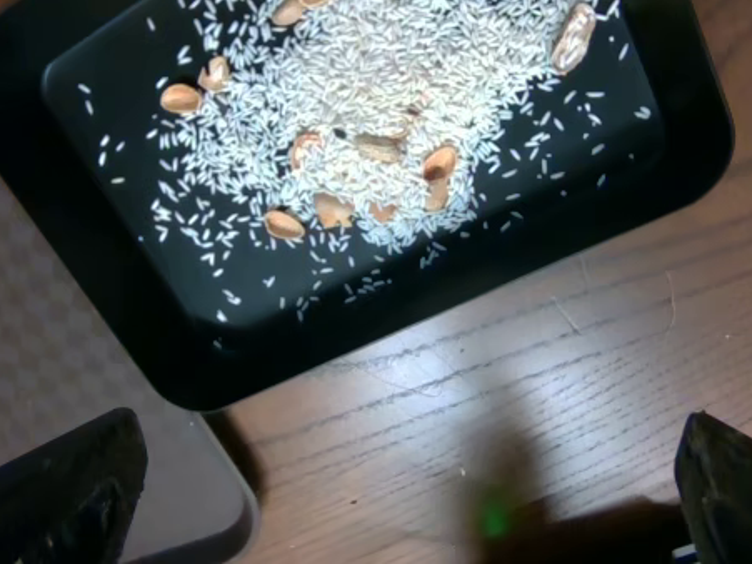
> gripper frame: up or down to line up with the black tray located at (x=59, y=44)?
Up.
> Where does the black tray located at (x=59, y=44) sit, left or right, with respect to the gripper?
Left.
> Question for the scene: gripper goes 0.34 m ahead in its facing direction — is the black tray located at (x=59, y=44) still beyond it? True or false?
False.
